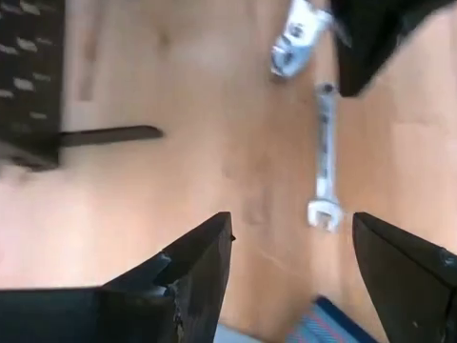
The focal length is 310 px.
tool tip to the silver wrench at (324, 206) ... 3.1 inches
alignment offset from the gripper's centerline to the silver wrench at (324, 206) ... right by 1.0 inches and down by 1.0 inches
